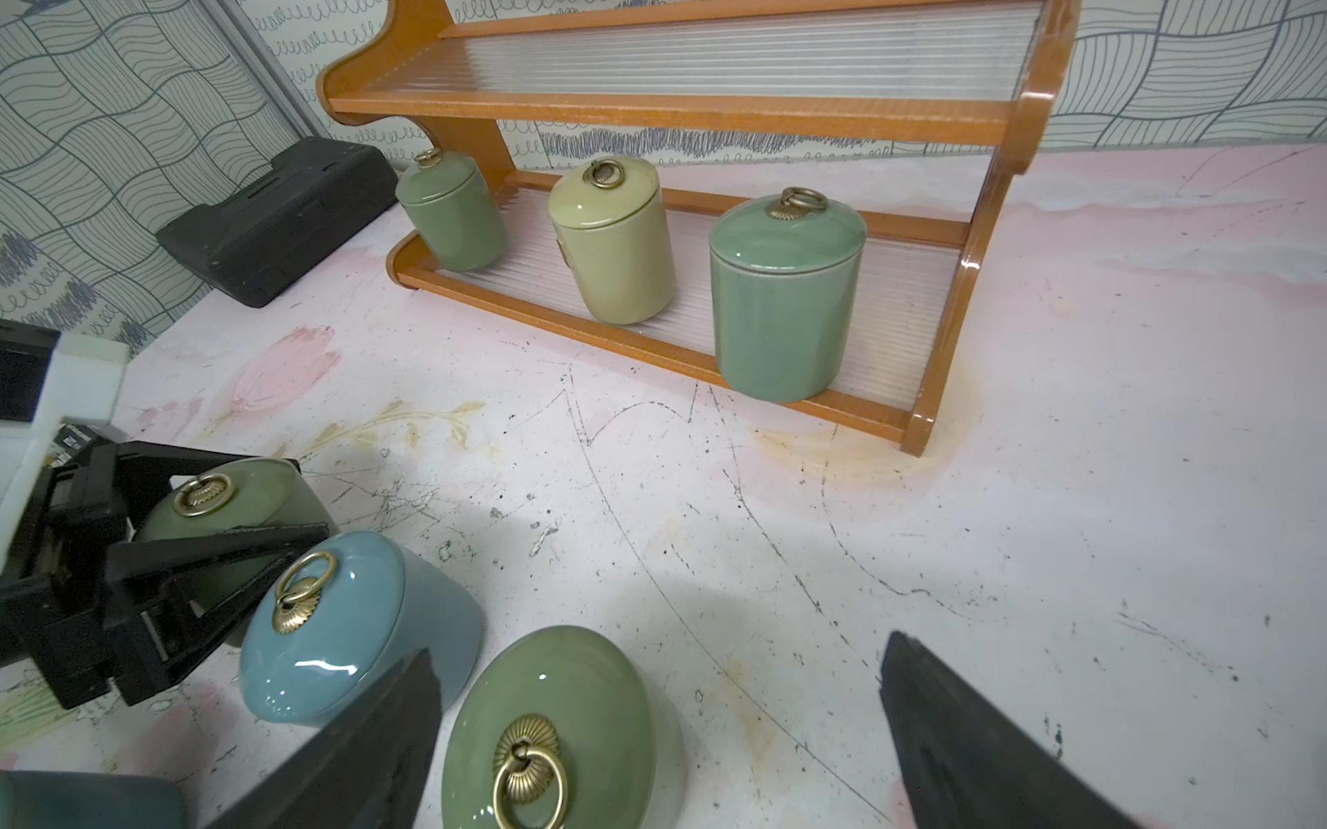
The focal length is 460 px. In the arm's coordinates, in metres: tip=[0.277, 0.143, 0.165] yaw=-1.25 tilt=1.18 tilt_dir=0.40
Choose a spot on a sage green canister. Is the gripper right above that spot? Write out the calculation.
Sage green canister: at (564, 747)
Where the gripper would land: (723, 760)
Offset right in the picture ≈ -0.043 m
Offset up in the picture ≈ -0.004 m
Picture right, in the arm's axes = (cos(yaw), sin(yaw)) = (cos(-1.25), sin(-1.25)) = (0.315, -0.949)
Picture up, in the arm's axes = (-sin(yaw), cos(yaw)) = (0.949, 0.315)
Move = offset right × picture right + offset up × picture up = -0.043 × (0.315, -0.949) + (-0.004) × (0.949, 0.315) = (-0.017, 0.040) m
Goal = tip + move = (0.277, 0.143) + (-0.017, 0.040) = (0.260, 0.183) m
Distance to move = √((-0.017)² + 0.040²) = 0.043 m
Lined up (within 0.02 m)? 0.043 ≥ 0.02, so no
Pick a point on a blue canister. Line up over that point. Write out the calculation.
Blue canister: at (361, 602)
Where the gripper would land: (723, 760)
Offset right in the picture ≈ -0.141 m
Offset up in the picture ≈ 0.044 m
Picture right, in the arm's axes = (cos(yaw), sin(yaw)) = (cos(-1.25), sin(-1.25)) = (0.315, -0.949)
Picture up, in the arm's axes = (-sin(yaw), cos(yaw)) = (0.949, 0.315)
Move = offset right × picture right + offset up × picture up = -0.141 × (0.315, -0.949) + 0.044 × (0.949, 0.315) = (-0.003, 0.148) m
Goal = tip + move = (0.277, 0.143) + (-0.003, 0.148) = (0.274, 0.291) m
Distance to move = √((-0.003)² + 0.148²) = 0.148 m
Already lined up (within 0.02 m)? 0.148 ≥ 0.02, so no
